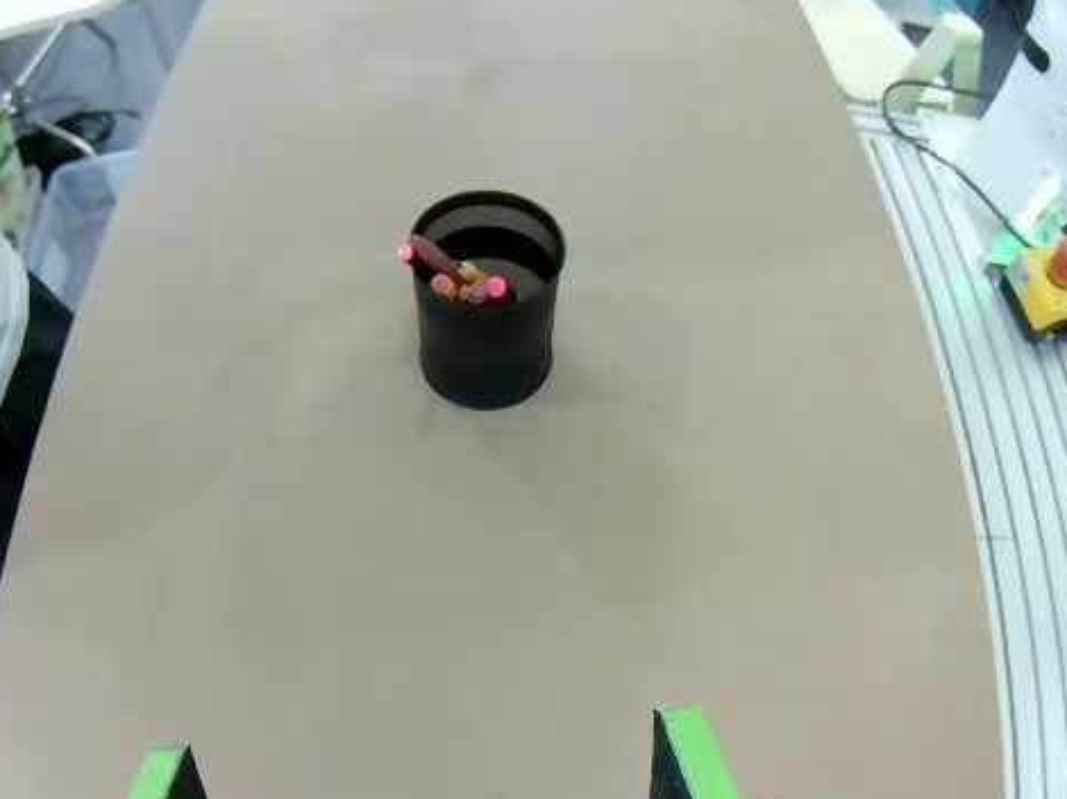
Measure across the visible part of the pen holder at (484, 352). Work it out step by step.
Physical size ≈ 12.5 cm
Edges: (488, 191), (488, 407)
Size in pixels = 407 − 191 = 216 px
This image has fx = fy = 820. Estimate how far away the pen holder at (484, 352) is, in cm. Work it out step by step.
Distance = focal length × physical size ÷ size in pixels = 820 × 12.5 ÷ 216 = 47.5 cm
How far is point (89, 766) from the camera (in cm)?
41.8
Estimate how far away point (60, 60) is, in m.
2.198
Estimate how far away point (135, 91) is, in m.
2.069
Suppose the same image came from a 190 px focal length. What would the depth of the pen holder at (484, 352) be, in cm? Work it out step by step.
Distance = focal length × physical size ÷ size in pixels = 190 × 12.5 ÷ 216 = 11.0 cm
